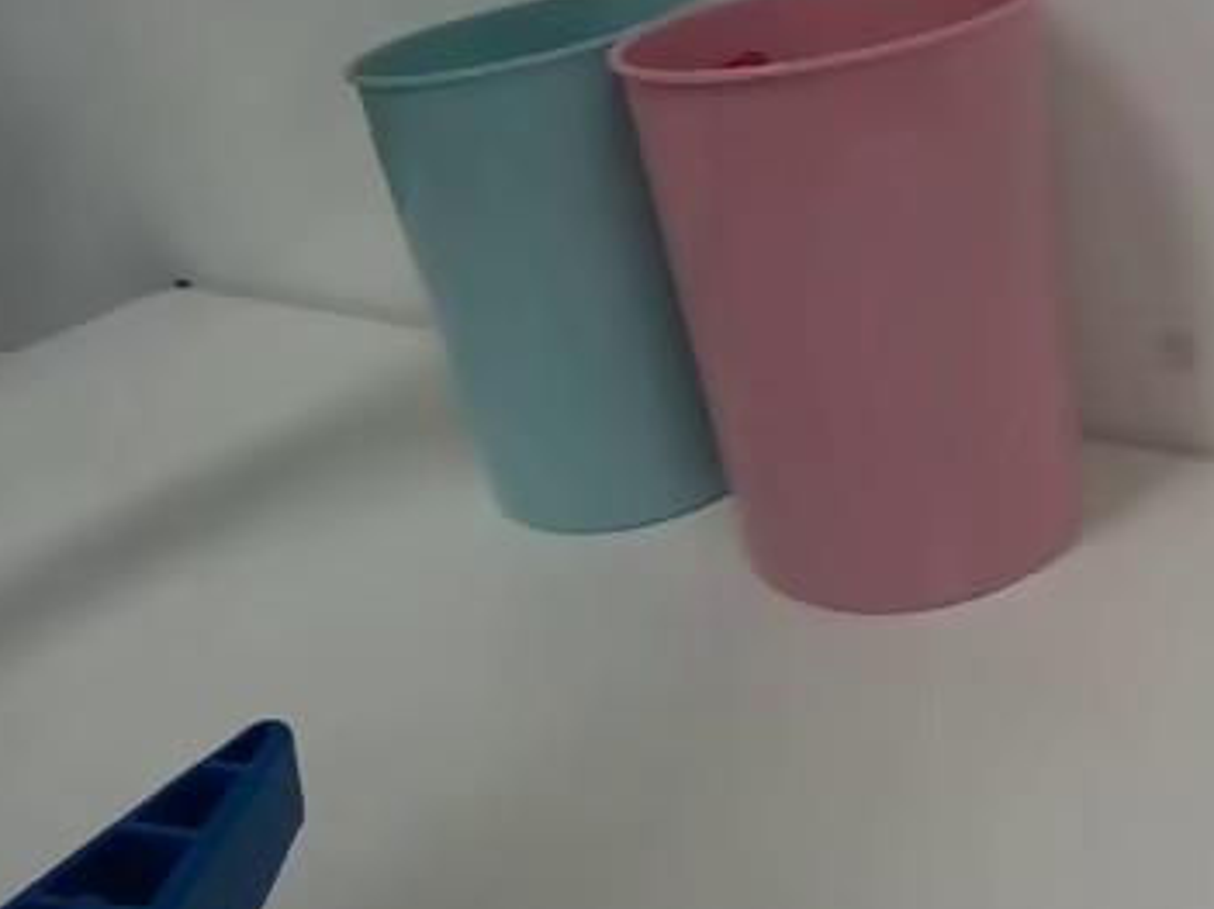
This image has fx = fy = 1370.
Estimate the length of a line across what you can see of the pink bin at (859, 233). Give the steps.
Actual size: about 13.9 cm
Edge pixels: (690, 316), (1058, 270)
Apparent size = sqrt((1058 - 690)^2 + (316 - 270)^2) = 371 px
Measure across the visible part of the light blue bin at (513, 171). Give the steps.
Actual size: about 25.6 cm
Edge pixels: (518, 8), (551, 525)
Apparent size = sqrt((551 - 518)^2 + (525 - 8)^2) = 518 px
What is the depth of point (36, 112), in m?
1.160
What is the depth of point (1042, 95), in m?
0.560
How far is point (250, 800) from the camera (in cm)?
13.8
